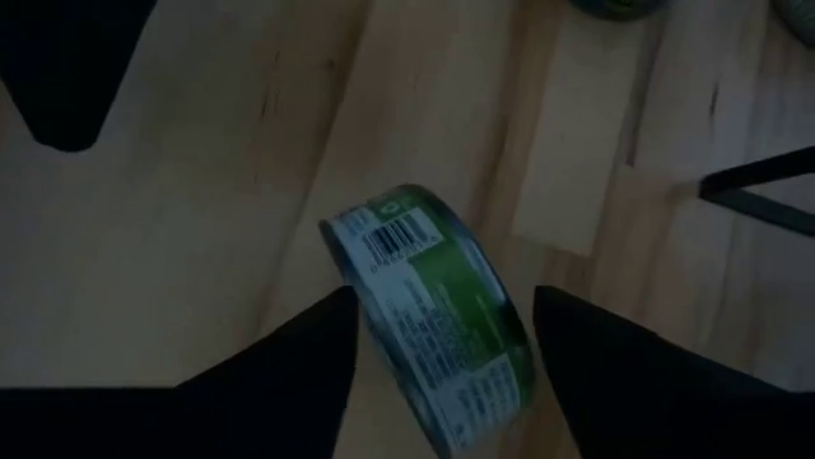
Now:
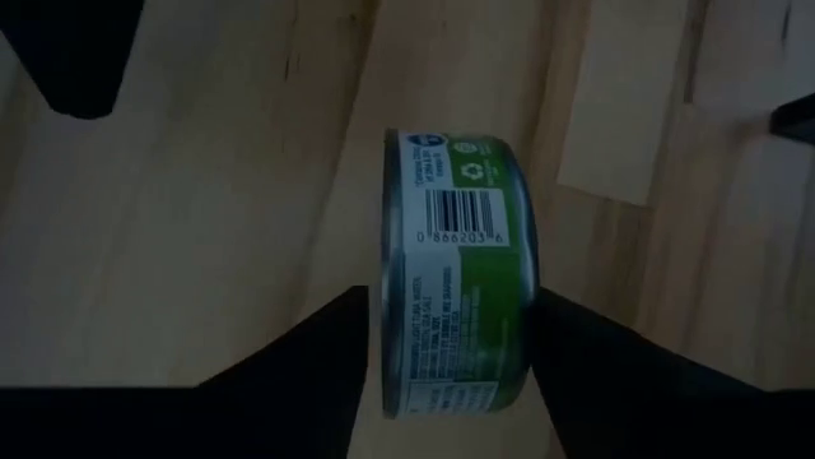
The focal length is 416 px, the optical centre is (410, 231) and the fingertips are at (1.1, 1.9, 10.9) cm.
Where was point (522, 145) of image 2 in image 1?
[479, 196]
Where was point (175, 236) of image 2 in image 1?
[148, 253]
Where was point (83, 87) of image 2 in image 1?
[70, 121]
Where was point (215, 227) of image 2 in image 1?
[189, 247]
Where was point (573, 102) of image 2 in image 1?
[528, 159]
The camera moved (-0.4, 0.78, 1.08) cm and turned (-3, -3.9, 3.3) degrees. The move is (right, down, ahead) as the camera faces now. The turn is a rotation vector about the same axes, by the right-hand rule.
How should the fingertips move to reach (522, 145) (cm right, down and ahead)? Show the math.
Match in image 1: (479, 196)
Lens distortion: small
With the camera's turn undone = (479, 196) rotated by (3, 3.9, -3.3) degrees = (506, 168)
Disparity in y = 168 - 145 = 23 px
Pixels from centre = 168 - 231 = -63 px
Depth = (focal length * move down - pixels from centre * move ahead) / disparity = (416 * 0.78 - (-63) * 1.08) / 23 = (324.48 - (-68.04)) / 23 = 392.52 / 23 = 17.1 cm
Right of the camera = (x - centre x) * depth / focal length = (522 - 410) * 17.1 / 416 = 4.6 cm
Down from the camera = (y - centre y) * depth / focal length = (145 - 231) * 17.1 / 416 = -3.5 cm
Offset = (right, down, depth) - fingertips = (4.6, -3.5, 17.1) - (1.1, 1.9, 10.9) = (3.5, -5.4, 6.2) cm
If I closed now, would that point be between the fingertips? no
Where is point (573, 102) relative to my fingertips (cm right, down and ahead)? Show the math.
Match in image 1: (528, 159)
Lens distortion: small
With the camera's turn undone = (528, 159) rotated by (3, 3.9, -3.3) degrees = (556, 127)
Disparity in y = 127 - 102 = 25 px
Pixels from centre = 127 - 231 = -104 px
Depth = (focal length * move down - pixels from centre * move ahead) / disparity = (416 * 0.78 - (-104) * 1.08) / 25 = (324.48 - (-112.32)) / 25 = 436.8 / 25 = 17.5 cm
Right of the camera = (x - centre x) * depth / focal length = (573 - 410) * 17.5 / 416 = 6.9 cm
Down from the camera = (y - centre y) * depth / focal length = (102 - 231) * 17.5 / 416 = -5.4 cm
Offset = (right, down, depth) - fingertips = (6.9, -5.4, 17.5) - (1.1, 1.9, 10.9) = (5.8, -7.3, 6.6) cm
If I closed now, would that point be between the fingertips? no
